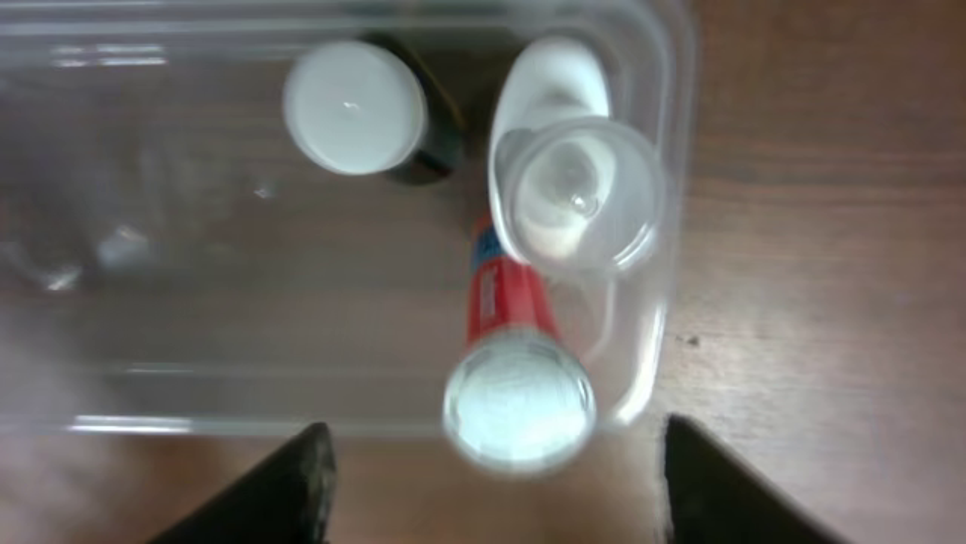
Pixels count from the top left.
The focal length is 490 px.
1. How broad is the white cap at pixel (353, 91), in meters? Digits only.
0.034
